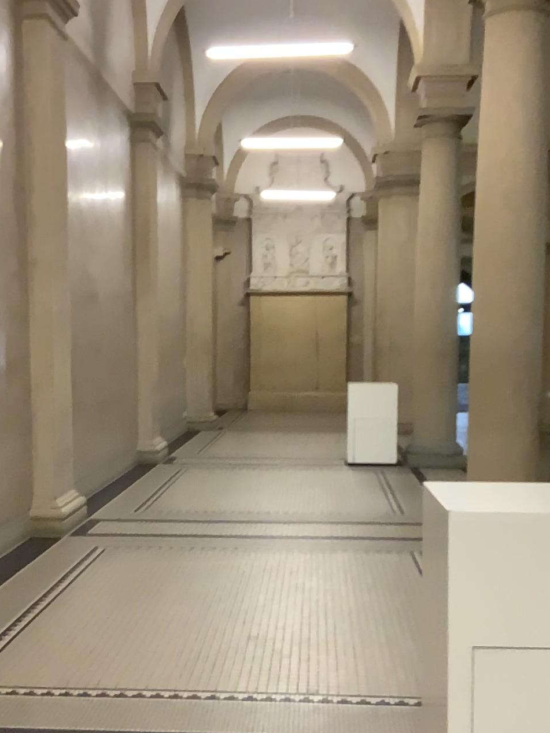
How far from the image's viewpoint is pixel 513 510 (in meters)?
2.87

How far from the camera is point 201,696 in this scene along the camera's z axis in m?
3.83

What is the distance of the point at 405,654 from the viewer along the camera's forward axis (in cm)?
433

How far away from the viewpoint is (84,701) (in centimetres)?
378

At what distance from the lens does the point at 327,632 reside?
182 inches

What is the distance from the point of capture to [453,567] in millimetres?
2803
